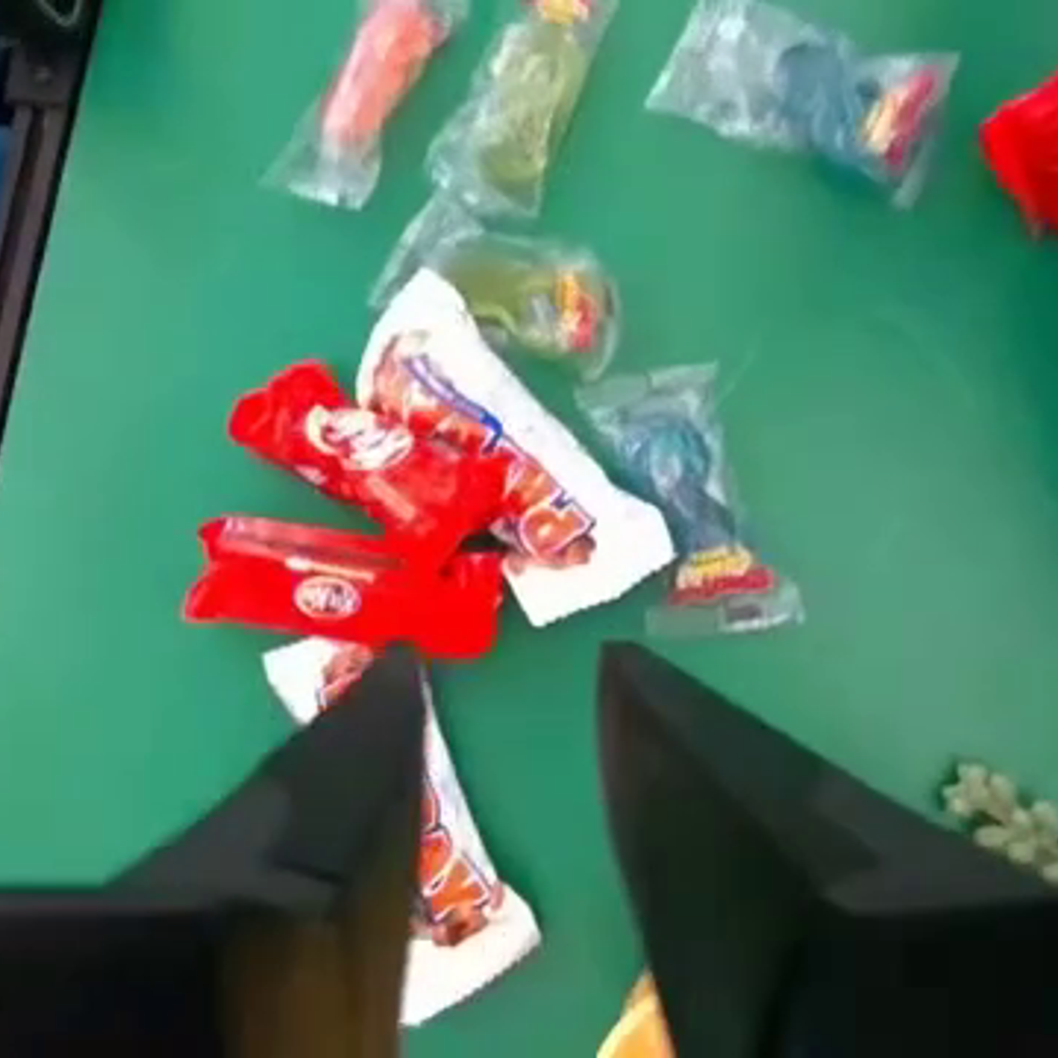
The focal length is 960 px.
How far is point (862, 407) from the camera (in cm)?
24.8
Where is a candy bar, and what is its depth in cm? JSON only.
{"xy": [474, 924], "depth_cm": 24.3}
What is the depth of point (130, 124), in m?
0.307
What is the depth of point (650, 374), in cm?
26.0
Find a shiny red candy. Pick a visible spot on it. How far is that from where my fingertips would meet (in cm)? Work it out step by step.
Where the fingertips would meet: pixel (523, 686), depth ≈ 10.9 cm
Shiny red candy: pixel (298, 577), depth ≈ 25.7 cm
Ahead = object depth - fingertip depth = 25.7 - 10.9 = 14.8 cm
Right of the fingertips ≈ -4.6 cm
Down from the fingertips ≈ -0.4 cm
Total distance = √(ahead² + right² + down²) = √(14.8² + (-4.6)² + (-0.4)²) = 15.5 cm
